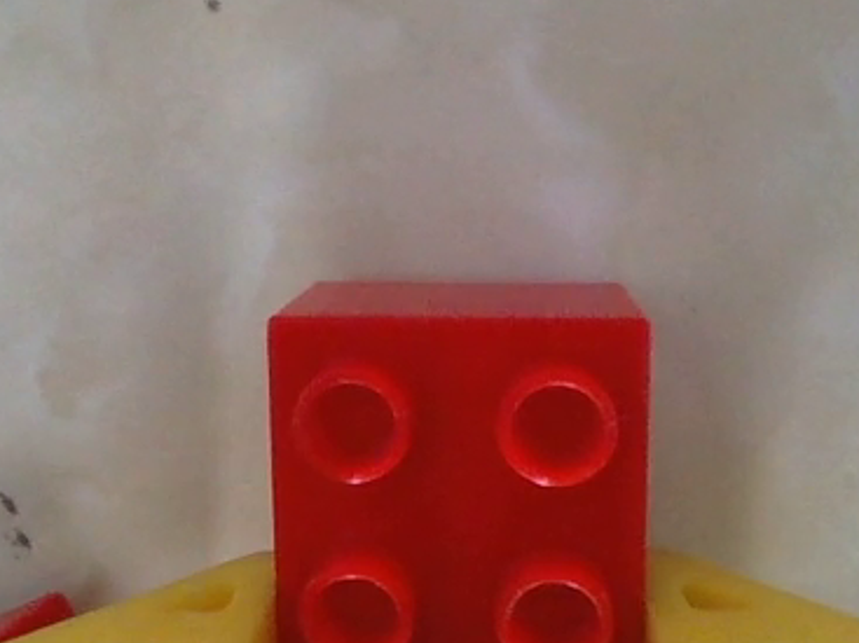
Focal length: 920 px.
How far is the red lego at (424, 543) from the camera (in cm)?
7.8
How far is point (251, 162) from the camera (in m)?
0.10
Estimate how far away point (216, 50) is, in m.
0.10
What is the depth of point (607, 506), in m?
0.08
